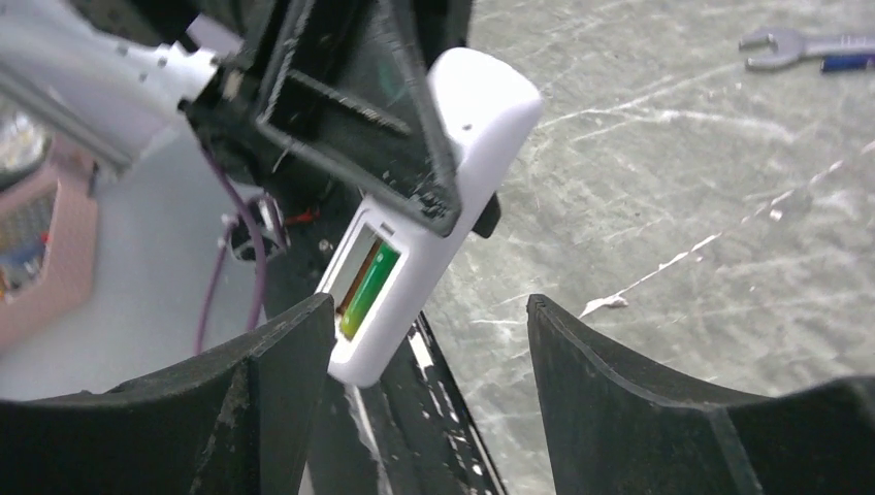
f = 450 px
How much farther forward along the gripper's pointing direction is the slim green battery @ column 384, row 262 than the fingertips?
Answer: roughly 0.9 in
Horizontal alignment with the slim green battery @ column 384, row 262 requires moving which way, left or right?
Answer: left
